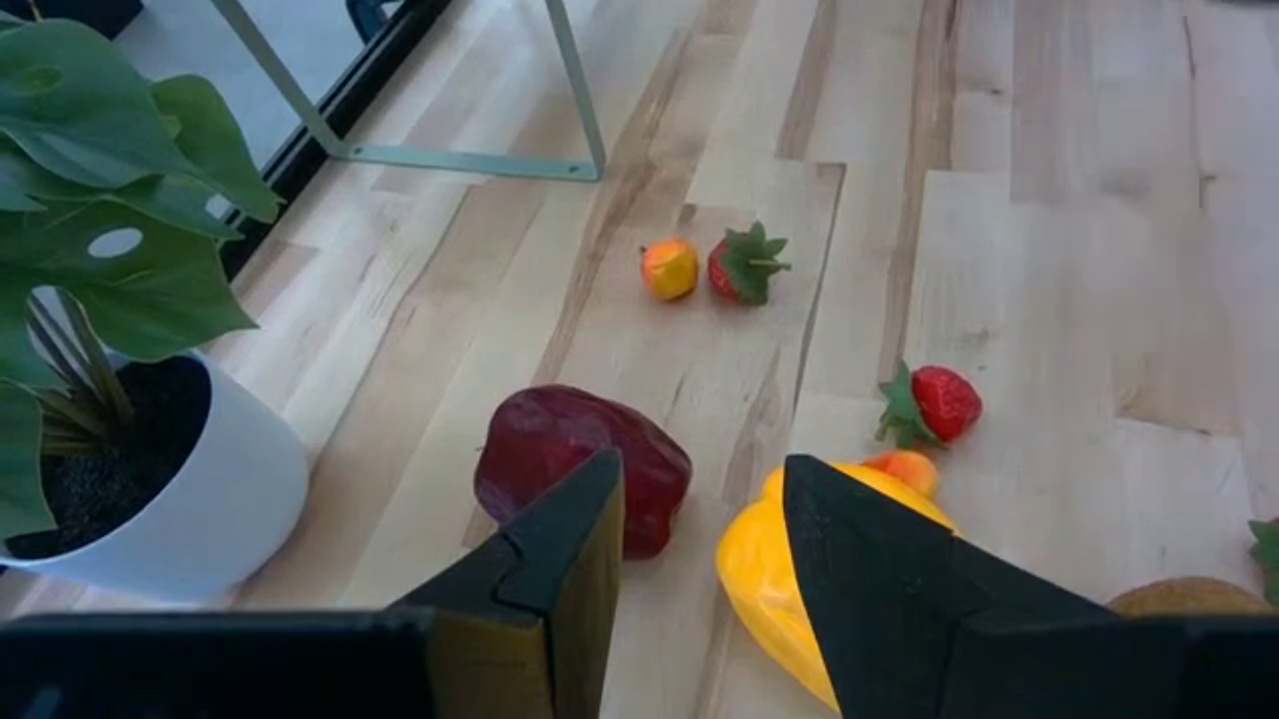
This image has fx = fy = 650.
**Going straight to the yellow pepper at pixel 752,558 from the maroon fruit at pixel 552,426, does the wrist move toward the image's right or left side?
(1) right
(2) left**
1

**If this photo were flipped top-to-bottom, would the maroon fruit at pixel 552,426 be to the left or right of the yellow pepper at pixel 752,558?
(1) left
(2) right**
1

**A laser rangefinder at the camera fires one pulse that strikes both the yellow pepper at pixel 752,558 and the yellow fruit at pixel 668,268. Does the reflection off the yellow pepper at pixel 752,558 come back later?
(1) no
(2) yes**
1

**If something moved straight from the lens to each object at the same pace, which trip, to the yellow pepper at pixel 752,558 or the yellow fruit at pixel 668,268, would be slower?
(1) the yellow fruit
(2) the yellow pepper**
1

